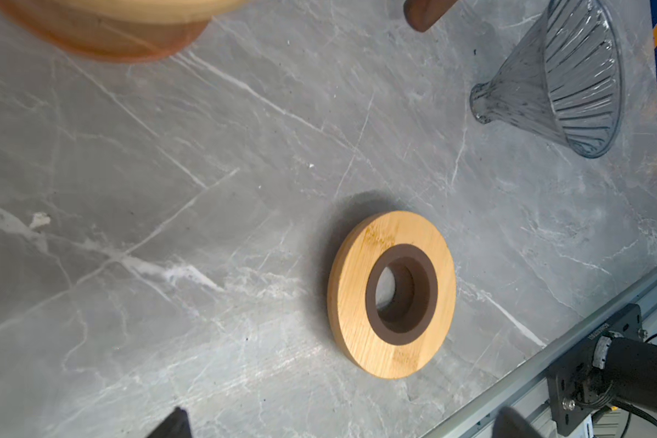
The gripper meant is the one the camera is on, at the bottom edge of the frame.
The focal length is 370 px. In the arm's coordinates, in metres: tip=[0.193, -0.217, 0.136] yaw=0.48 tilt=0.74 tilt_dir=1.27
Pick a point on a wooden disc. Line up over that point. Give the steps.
Wooden disc: pixel (392, 339)
Where the gripper would land: (214, 327)
Offset right in the image ≈ 0.102 m
Offset up in the image ≈ -0.016 m
Image right, in the arm's axes = (cos(yaw), sin(yaw)) = (cos(0.48), sin(0.48)) = (0.887, 0.462)
Image up, in the arm's axes = (-sin(yaw), cos(yaw)) = (-0.462, 0.887)
Move = offset right × image right + offset up × image up = 0.102 × (0.887, 0.462) + (-0.016) × (-0.462, 0.887) = (0.098, 0.033) m
New position = tip + move = (0.193, -0.217) + (0.098, 0.033) = (0.291, -0.184) m
Length of the move = √(0.098² + 0.033²) = 0.103 m
Already lined up (within 0.02 m)? 0.103 ≥ 0.02, so no
